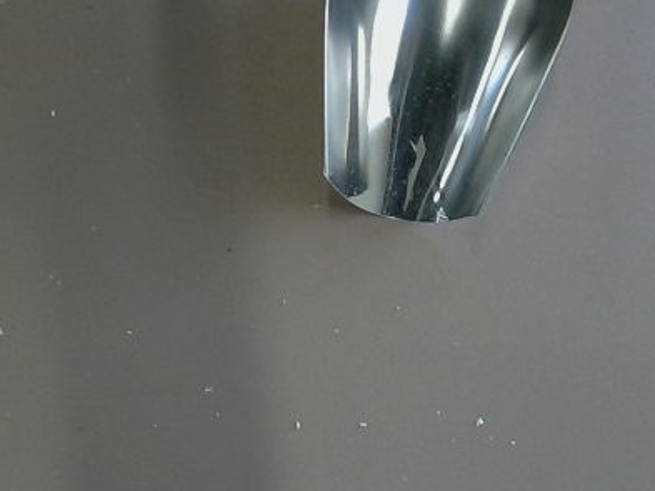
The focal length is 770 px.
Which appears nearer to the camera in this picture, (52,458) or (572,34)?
(572,34)

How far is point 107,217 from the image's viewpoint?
13.54 inches

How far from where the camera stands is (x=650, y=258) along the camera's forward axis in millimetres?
336

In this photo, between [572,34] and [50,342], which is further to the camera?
[50,342]

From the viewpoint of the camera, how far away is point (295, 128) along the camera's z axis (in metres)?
0.336

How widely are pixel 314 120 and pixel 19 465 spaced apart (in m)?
0.201

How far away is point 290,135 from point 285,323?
83 millimetres

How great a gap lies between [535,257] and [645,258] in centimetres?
4.9

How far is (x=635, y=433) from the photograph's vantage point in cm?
34.5

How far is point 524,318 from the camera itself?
0.341 metres

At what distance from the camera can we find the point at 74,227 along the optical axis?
345 millimetres

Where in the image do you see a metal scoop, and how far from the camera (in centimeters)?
(444, 54), 30.2 centimeters

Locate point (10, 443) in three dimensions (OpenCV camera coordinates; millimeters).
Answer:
(-139, 87, 357)

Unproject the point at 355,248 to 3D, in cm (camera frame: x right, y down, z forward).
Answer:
(1.3, 0.1, 34.1)

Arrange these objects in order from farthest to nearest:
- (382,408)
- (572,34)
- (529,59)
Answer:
(382,408) → (572,34) → (529,59)

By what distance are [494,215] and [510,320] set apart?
4.7 centimetres

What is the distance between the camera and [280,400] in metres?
0.350

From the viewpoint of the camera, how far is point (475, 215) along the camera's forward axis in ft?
1.049
